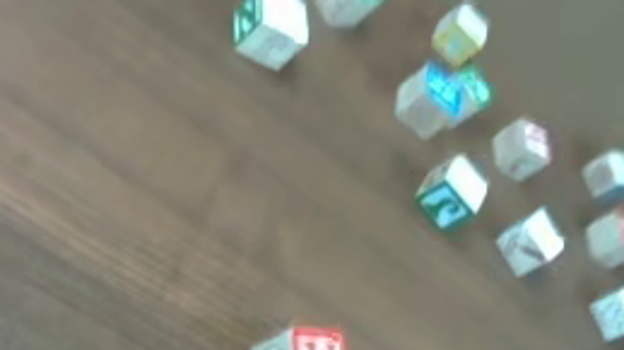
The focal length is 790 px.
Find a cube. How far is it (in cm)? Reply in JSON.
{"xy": [273, 13], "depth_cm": 41.4}
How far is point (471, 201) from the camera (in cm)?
47.3
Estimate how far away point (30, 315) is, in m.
0.277
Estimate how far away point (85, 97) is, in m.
0.337
